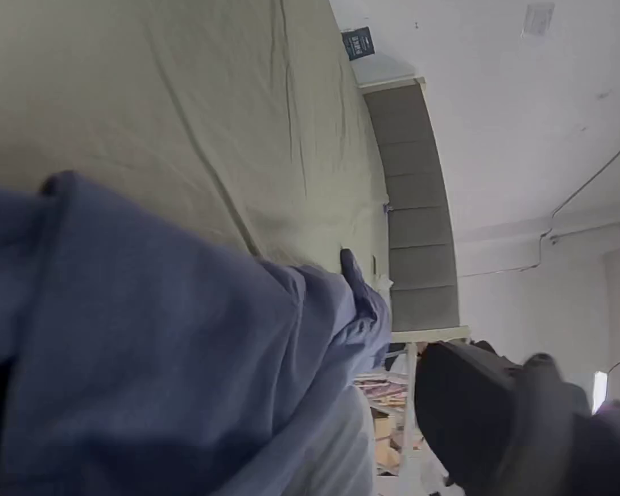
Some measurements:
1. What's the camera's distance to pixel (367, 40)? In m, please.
1.218 m
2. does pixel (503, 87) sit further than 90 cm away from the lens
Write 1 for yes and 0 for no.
1
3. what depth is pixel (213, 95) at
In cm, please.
17.2 cm
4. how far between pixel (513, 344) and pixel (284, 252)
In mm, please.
3926 mm
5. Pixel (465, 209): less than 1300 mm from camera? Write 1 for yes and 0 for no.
0
